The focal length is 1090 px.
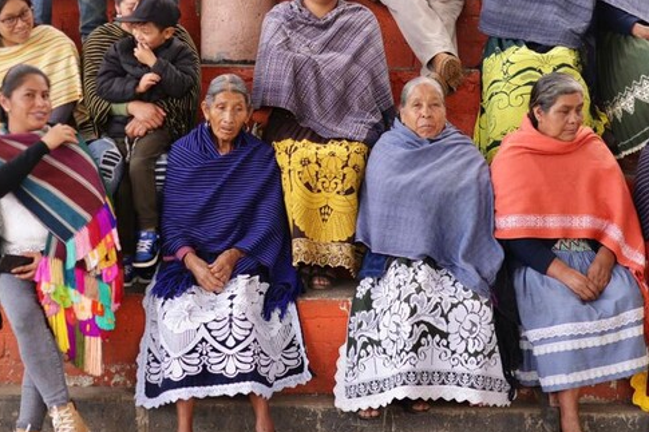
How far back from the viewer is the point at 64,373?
180 inches

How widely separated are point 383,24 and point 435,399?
2.47 metres

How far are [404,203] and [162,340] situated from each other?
1148 millimetres

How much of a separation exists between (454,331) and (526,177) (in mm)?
708

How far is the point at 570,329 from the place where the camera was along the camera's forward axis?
4.32 metres

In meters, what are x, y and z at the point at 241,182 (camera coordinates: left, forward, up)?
(0.36, 4.73, 0.15)

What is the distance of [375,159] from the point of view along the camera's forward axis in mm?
4762

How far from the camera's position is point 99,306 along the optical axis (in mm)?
4492

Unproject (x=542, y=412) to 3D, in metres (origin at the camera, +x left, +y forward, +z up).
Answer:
(-0.88, 4.43, -0.80)

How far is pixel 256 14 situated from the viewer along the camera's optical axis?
595 centimetres

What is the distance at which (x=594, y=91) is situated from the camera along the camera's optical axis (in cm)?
563

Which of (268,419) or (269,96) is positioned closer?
(268,419)

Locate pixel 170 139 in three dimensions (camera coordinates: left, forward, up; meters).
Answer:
(0.72, 5.09, 0.36)

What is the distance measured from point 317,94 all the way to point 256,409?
159cm

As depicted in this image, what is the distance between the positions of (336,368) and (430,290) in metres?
0.54

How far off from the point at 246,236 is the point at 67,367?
973 millimetres

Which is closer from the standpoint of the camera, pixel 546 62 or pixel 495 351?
pixel 495 351

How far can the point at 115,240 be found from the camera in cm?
453

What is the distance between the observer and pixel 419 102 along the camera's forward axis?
15.5ft

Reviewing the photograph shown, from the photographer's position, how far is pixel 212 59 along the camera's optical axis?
5.99 meters
